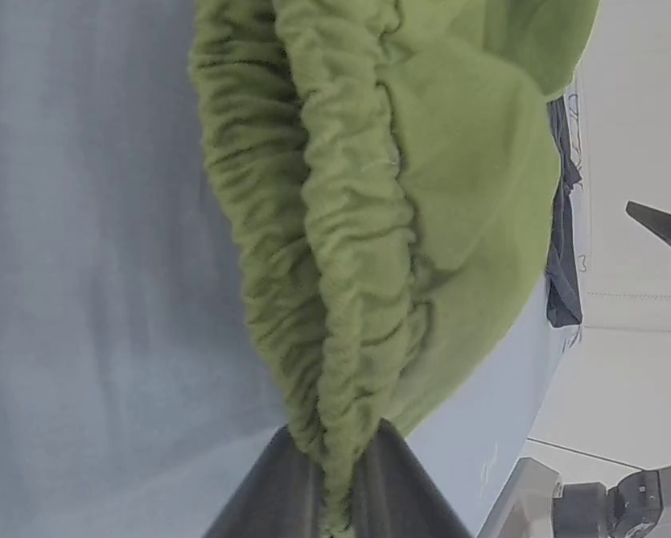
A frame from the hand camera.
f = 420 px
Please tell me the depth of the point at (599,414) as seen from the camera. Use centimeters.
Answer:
About 61.6 centimeters.
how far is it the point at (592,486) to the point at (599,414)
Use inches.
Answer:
~8.3 inches
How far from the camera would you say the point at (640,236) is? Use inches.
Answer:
Roughly 30.3 inches.
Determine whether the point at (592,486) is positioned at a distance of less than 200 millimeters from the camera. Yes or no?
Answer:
No
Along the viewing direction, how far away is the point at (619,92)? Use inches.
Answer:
It's about 29.6 inches away.
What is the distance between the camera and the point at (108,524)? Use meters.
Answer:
Around 0.074 meters.
